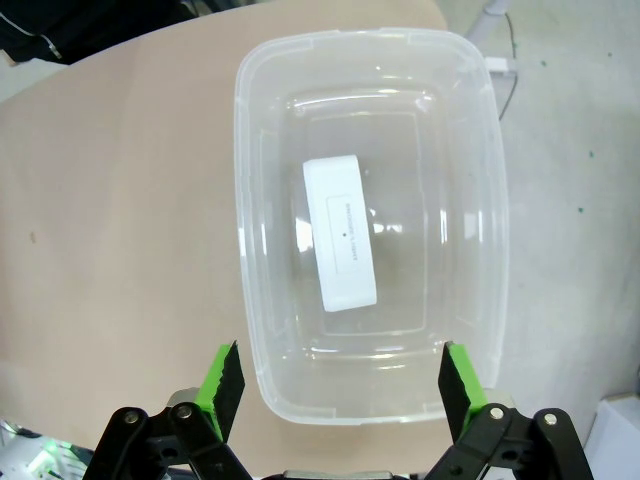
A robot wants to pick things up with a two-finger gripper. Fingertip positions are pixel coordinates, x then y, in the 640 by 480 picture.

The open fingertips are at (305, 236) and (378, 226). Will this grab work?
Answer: Yes

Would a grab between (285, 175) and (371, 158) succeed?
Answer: No

